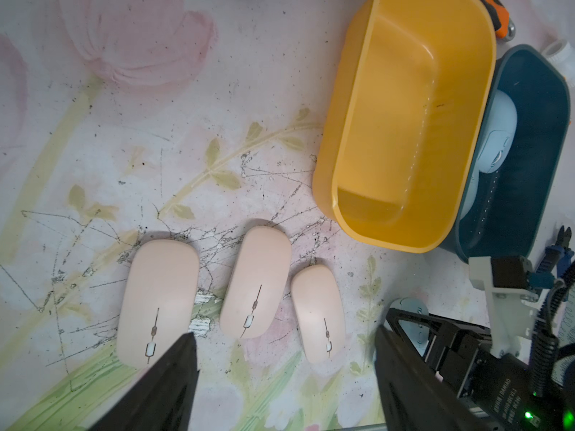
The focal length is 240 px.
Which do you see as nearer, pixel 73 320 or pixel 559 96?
pixel 73 320

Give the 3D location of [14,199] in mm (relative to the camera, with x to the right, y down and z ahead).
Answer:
(-208, -12, 184)

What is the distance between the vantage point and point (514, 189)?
1.158ft

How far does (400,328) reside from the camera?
0.993 feet

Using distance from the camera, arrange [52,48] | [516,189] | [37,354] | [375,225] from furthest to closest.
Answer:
[516,189] → [375,225] → [37,354] → [52,48]

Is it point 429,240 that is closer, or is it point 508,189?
point 429,240

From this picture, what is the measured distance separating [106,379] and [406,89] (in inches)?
16.83

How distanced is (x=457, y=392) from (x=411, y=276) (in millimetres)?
141

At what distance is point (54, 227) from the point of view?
7.68 inches

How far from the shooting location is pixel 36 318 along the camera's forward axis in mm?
200

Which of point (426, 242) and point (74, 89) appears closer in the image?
point (74, 89)

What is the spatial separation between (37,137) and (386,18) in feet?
1.128

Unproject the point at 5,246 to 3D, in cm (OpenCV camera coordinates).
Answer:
(-21.6, 2.2, 18.6)

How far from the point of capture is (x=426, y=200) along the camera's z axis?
29.2 cm

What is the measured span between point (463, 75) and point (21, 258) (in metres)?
0.458

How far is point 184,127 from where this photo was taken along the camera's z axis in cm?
21.8

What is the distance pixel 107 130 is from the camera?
0.198m

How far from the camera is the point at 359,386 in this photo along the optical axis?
340mm

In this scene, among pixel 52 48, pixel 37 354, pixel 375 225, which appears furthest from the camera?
pixel 375 225

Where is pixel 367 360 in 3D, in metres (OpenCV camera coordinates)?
(0.111, 0.188, 0.339)

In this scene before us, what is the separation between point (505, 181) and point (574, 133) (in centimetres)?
23.8

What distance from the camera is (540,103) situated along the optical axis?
32.9 cm

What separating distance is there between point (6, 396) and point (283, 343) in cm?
24.1
